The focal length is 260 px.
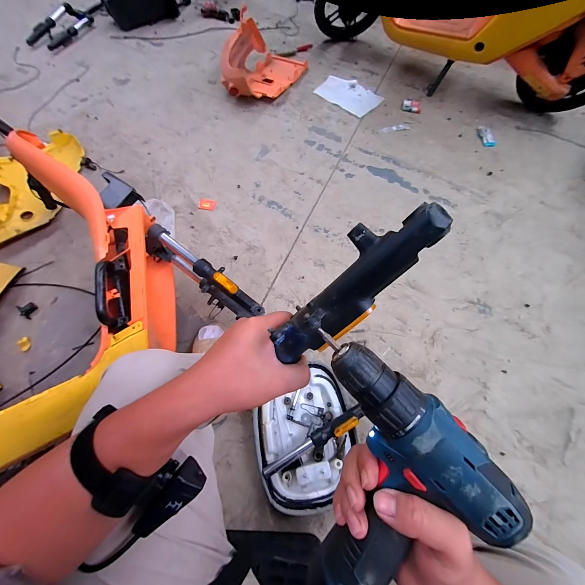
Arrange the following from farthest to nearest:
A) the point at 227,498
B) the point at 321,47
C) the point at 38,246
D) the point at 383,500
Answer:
the point at 321,47
the point at 38,246
the point at 227,498
the point at 383,500

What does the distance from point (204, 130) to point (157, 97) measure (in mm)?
383

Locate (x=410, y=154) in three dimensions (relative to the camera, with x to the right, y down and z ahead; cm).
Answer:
(54.1, -63.6, 120.3)

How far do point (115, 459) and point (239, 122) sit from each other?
1414 millimetres

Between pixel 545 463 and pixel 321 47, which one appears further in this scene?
pixel 321 47

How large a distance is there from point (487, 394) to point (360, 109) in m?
1.344

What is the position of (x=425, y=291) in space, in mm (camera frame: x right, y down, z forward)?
(474, -4, 943)

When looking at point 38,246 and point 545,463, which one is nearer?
point 545,463

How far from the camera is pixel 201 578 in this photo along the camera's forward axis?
31.7 centimetres

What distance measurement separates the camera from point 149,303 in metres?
0.743

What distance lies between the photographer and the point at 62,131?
117.4cm

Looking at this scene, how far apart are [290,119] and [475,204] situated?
930 mm

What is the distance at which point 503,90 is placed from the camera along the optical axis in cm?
131.0

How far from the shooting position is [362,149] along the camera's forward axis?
1.202 metres

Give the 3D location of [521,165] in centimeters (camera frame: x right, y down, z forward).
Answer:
(102.1, -56.6, 117.0)

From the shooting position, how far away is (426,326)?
0.906 m

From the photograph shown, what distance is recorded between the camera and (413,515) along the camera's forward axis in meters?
0.194

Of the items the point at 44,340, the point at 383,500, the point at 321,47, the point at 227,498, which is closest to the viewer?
the point at 383,500

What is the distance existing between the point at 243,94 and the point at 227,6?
1003 mm

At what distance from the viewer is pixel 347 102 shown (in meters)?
1.318

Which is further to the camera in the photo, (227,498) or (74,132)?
(74,132)

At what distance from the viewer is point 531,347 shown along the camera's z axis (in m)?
0.877

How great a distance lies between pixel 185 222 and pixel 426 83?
1.406 meters
